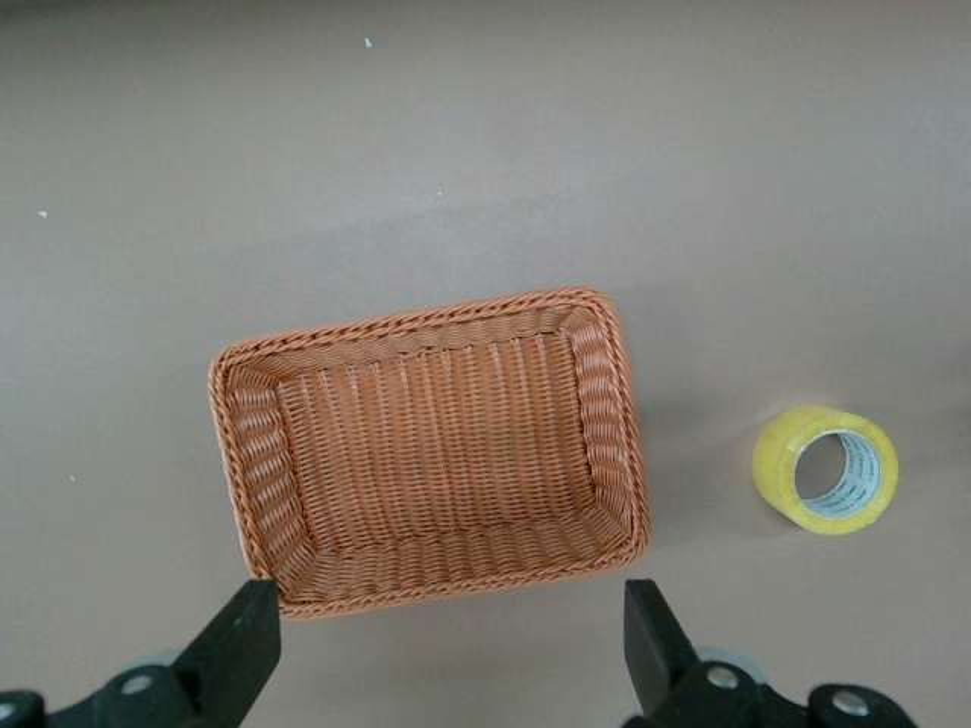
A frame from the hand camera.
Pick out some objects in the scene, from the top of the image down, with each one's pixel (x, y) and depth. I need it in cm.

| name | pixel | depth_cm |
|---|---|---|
| brown wicker basket | [483, 445] | 54.3 |
| yellow tape roll | [868, 483] | 52.7 |

